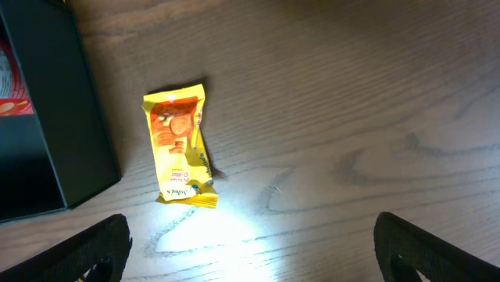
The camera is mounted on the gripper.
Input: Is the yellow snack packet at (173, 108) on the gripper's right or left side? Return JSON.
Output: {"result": "left"}
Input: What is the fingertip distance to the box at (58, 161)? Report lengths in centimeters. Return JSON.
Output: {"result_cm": 17.9}
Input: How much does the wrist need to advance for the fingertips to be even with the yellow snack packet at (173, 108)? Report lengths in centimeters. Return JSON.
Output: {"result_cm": 16.1}
